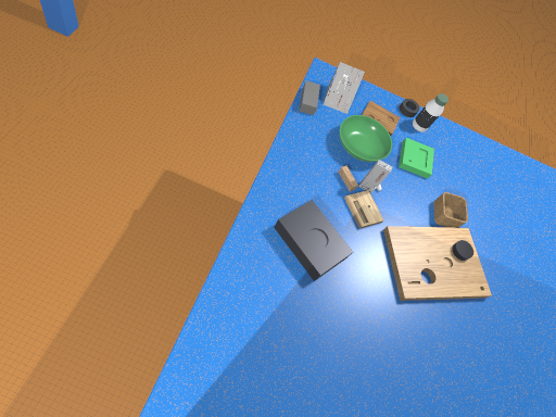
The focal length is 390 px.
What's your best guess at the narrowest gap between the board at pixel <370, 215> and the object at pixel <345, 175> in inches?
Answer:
0.5 inches
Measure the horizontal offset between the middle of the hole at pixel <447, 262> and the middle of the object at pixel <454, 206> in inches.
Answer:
5.5 inches
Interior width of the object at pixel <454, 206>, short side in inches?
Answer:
2.1 inches
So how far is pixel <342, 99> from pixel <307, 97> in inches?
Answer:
3.9 inches
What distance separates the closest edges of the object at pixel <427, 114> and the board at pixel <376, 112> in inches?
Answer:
1.6 inches
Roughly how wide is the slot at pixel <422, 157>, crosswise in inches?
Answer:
0.9 inches
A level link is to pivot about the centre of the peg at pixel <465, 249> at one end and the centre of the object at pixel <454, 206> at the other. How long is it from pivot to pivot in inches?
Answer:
4.1 inches
